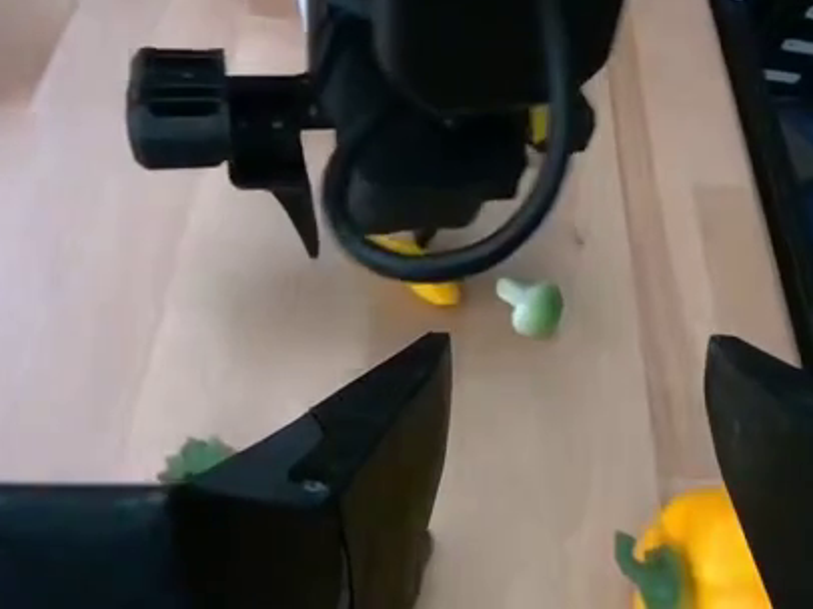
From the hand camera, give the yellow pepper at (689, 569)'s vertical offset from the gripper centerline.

down by 13.6 centimetres

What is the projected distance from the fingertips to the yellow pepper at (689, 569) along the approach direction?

8.9 centimetres

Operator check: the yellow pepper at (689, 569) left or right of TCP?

right

